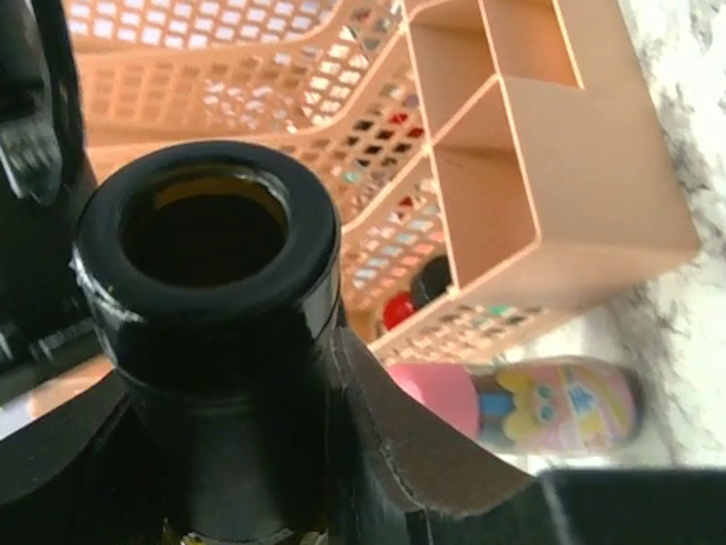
- What's the distance from my viewpoint to the small pink bottle seen at 538,405?
- Its depth is about 33.5 centimeters.
- From this vantage point, how far off is the point at 473,252?
- 35.9 centimeters from the camera.
- how much farther is the point at 367,197 compared to the point at 413,335
- 18.2 centimeters more distance.
- Distance from camera to the point at 345,204 minus distance to the point at 237,462: what is it?
- The point at 345,204 is farther by 50.9 centimeters.
- Tell me the distance from the viewpoint to the point at 706,87.
- Around 33.6 centimeters.
- Find out if the point at 628,39 is farther than 17 centimeters from the camera
Answer yes or no.
- yes
